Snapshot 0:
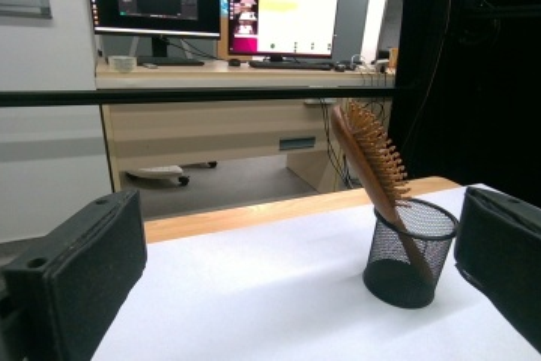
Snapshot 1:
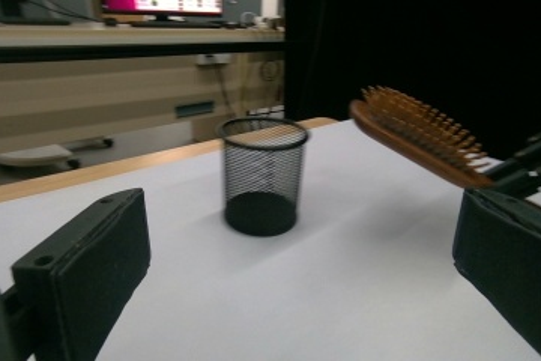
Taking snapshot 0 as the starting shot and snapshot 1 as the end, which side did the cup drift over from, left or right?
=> Right.
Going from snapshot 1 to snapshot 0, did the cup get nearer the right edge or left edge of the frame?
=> Right edge.
